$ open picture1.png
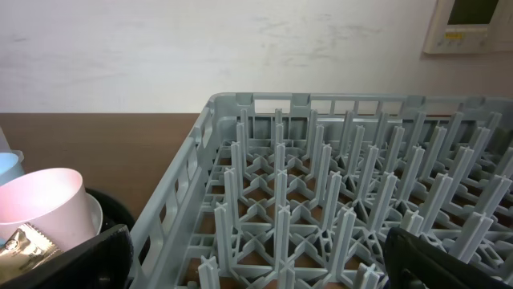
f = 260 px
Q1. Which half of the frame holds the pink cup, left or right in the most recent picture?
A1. left

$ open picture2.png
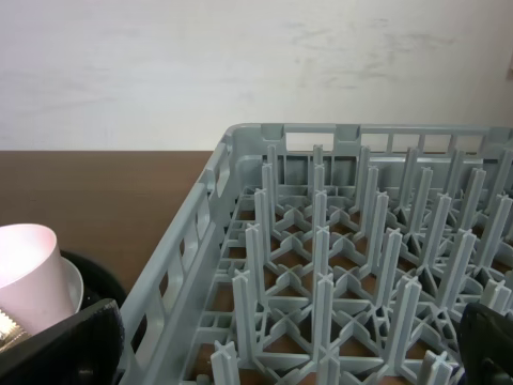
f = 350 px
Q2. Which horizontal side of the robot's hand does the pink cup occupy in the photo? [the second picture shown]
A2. left

